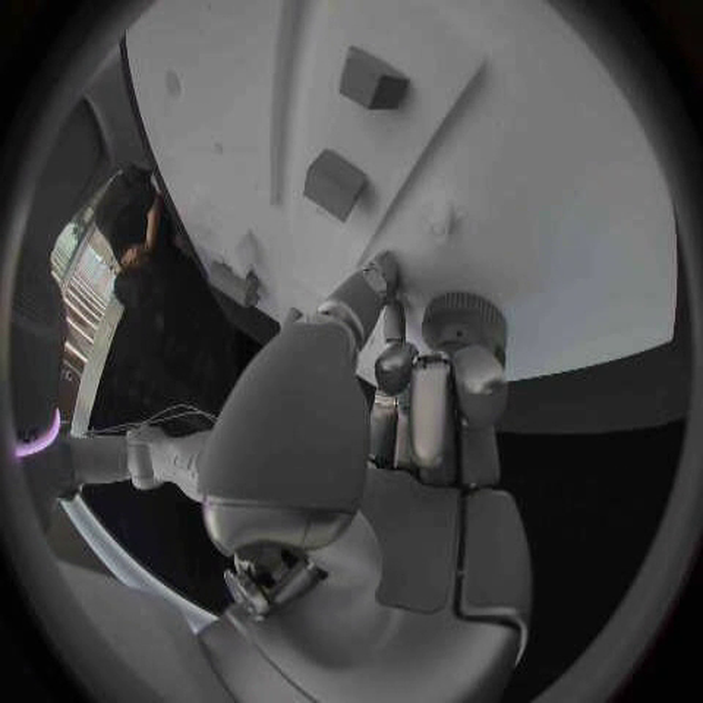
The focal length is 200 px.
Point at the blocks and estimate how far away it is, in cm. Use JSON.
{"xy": [334, 183], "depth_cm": 6.7}
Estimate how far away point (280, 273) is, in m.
0.190
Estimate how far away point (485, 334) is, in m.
0.103
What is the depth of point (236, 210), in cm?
13.2
